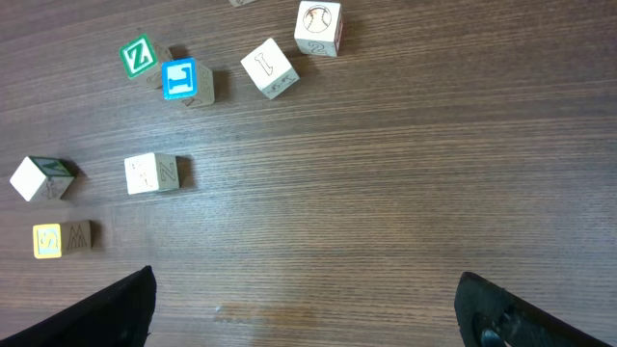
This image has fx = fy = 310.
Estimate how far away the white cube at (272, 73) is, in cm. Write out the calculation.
Real size ≈ 3.6 cm
Edge pixels: (255, 49), (283, 88)
Apparent size = sqrt((283 - 255)^2 + (88 - 49)^2) = 48 px
Distance = focal length * real size / apparent size = 310 * 3.6 / 48 = 23.2 cm
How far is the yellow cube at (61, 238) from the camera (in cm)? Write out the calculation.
Real size ≈ 2.7 cm
Edge pixels: (60, 223), (63, 254)
Apparent size = sqrt((63 - 60)^2 + (254 - 223)^2) = 31 px
Distance = focal length * real size / apparent size = 310 * 2.7 / 31 = 27.0 cm
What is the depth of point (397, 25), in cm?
24.5
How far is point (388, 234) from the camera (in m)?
0.243
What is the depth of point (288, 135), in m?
0.260
